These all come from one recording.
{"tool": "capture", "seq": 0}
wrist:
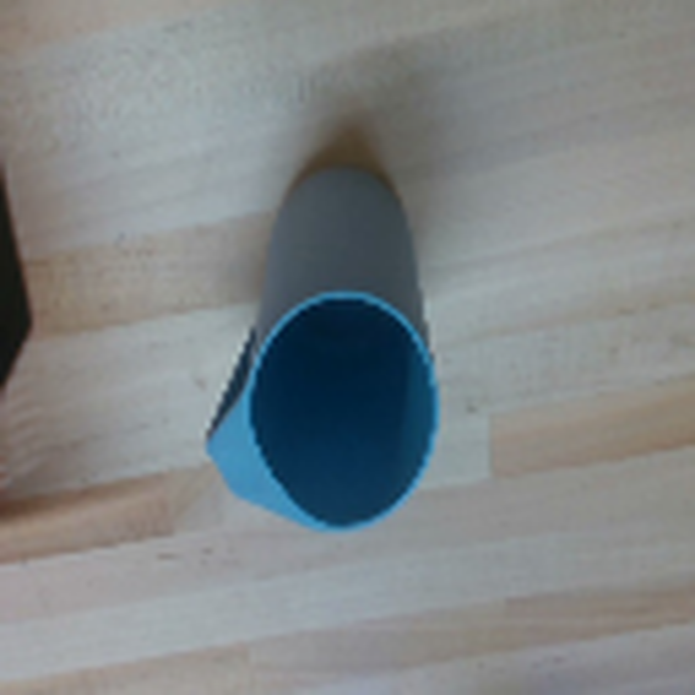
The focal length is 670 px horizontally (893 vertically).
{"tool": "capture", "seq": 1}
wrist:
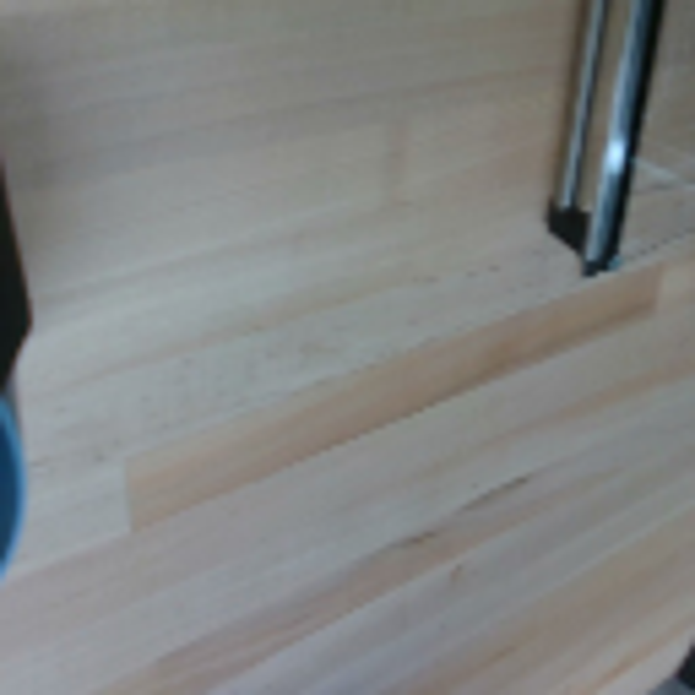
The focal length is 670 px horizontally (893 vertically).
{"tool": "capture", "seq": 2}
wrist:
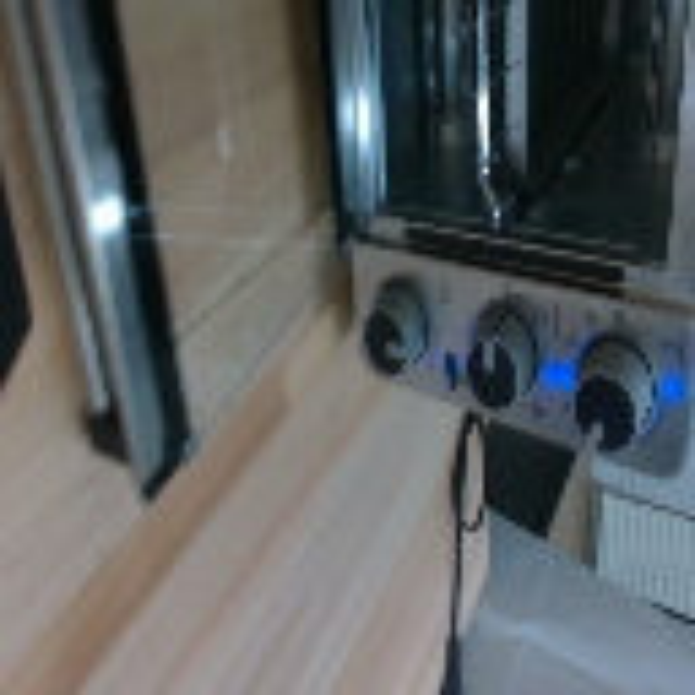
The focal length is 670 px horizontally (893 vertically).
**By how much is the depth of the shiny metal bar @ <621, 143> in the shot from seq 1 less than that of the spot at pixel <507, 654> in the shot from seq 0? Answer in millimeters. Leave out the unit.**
70

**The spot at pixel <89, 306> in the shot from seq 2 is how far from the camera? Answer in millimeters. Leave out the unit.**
258

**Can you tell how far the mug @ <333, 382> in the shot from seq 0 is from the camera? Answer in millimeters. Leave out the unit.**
343

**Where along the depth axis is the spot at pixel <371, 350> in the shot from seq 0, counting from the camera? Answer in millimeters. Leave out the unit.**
356

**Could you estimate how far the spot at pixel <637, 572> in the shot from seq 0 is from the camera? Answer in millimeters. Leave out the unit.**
424

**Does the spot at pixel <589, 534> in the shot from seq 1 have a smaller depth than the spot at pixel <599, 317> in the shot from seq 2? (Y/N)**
N

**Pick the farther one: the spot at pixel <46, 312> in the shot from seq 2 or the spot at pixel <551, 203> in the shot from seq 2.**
spot at pixel <551, 203> in the shot from seq 2

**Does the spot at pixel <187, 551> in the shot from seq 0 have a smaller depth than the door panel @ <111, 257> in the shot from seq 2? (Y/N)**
N

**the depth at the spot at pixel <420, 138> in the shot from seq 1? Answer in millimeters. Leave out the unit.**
352

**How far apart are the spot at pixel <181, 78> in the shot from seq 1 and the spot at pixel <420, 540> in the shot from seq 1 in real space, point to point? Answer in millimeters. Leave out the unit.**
290

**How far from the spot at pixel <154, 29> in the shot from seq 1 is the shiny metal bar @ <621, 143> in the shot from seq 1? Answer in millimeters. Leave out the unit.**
253

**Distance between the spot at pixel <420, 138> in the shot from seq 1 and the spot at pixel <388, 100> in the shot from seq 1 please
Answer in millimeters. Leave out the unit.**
27

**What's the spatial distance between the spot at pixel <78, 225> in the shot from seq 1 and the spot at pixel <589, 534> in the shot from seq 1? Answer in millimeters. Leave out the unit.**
474

